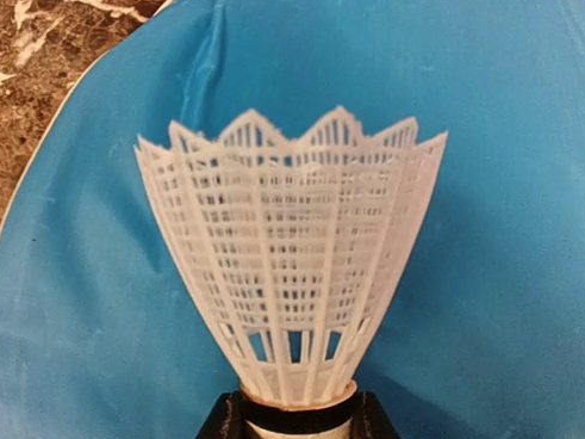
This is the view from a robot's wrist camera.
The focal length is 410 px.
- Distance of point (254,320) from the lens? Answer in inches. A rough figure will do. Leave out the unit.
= 3
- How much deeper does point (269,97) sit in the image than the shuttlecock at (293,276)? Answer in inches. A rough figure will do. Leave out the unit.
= 2
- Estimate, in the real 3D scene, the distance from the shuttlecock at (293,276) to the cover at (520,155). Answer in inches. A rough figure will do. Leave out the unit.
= 4
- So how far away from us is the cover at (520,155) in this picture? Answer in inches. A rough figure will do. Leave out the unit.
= 5
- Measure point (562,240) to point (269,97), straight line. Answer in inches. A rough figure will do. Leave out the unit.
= 4
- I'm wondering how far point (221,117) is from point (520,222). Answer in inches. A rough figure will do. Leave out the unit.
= 4
